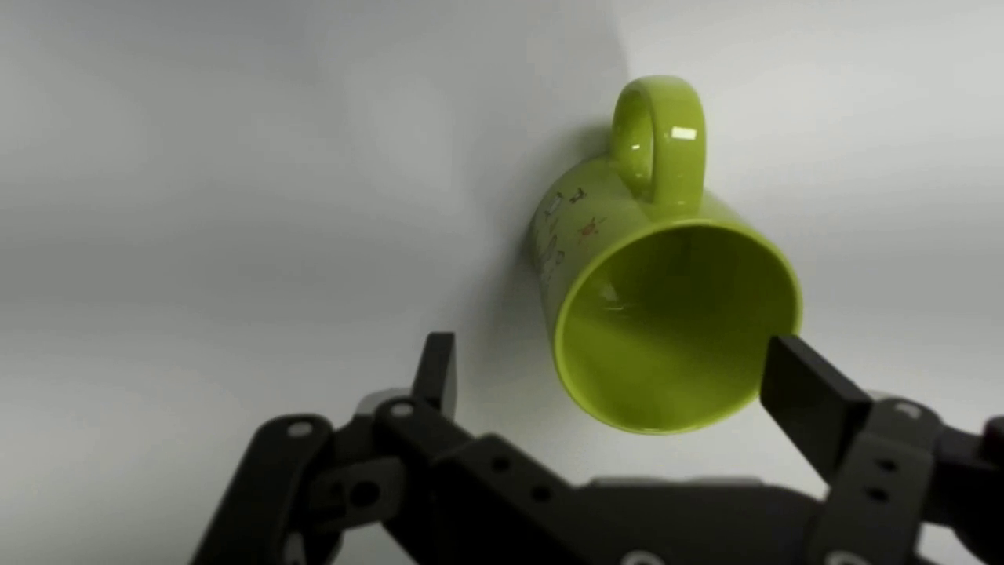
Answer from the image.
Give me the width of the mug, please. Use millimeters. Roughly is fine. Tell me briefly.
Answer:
Close to 71 mm.
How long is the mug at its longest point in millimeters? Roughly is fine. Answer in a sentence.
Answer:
It's about 118 mm long.
